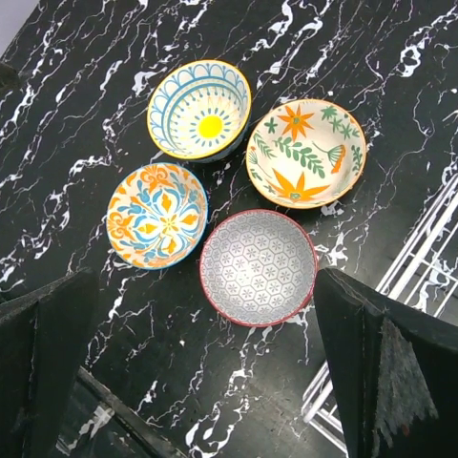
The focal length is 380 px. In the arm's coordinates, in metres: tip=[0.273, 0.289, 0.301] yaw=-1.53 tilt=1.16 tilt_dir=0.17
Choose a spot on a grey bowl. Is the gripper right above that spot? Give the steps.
Grey bowl: pixel (259, 268)
Going straight down, the gripper lands at: (278, 309)
Error right in the image ≈ -0.021 m
Error up in the image ≈ 0.045 m
Image right, in the arm's axes = (cos(yaw), sin(yaw)) = (cos(-1.53), sin(-1.53)) = (0.041, -0.999)
Image up, in the arm's axes = (-sin(yaw), cos(yaw)) = (0.999, 0.041)
Move = error right × image right + error up × image up = -0.021 × (0.041, -0.999) + 0.045 × (0.999, 0.041) = (0.044, 0.023) m
New position = tip + move = (0.273, 0.289) + (0.044, 0.023) = (0.317, 0.312) m
Length of the move = √(0.044² + 0.023²) = 0.050 m
Lined up (within 0.02 m)? 0.050 ≥ 0.02, so no
